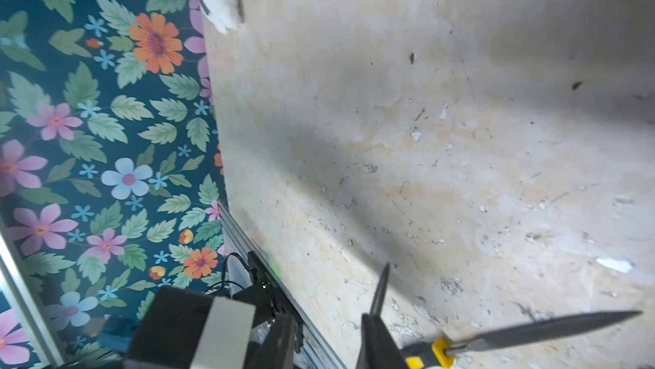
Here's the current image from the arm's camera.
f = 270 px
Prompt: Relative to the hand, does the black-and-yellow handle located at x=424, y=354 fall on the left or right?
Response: right

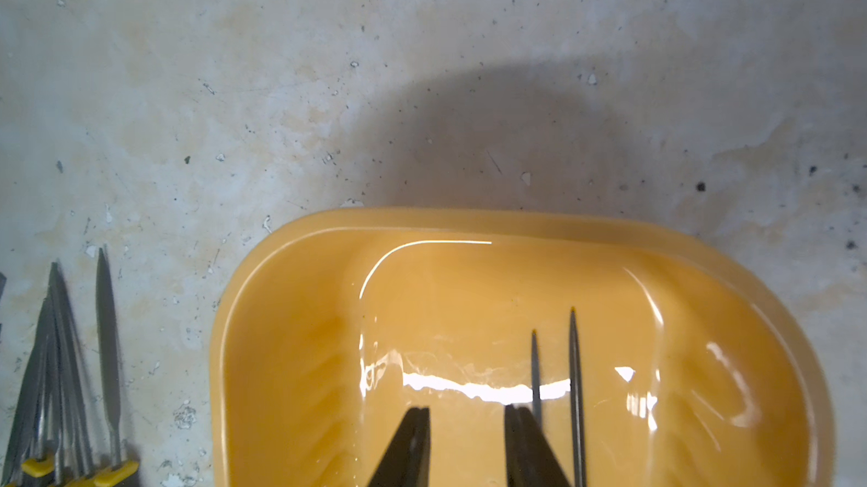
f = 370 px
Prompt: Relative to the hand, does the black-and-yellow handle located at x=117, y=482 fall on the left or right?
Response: left

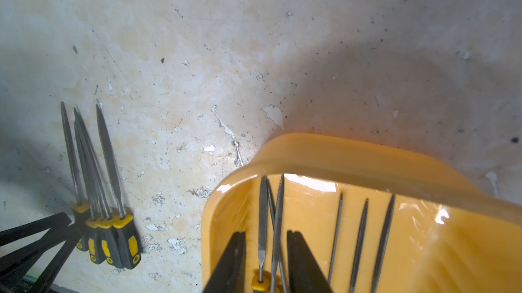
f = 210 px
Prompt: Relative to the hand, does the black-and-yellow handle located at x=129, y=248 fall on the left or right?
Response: left

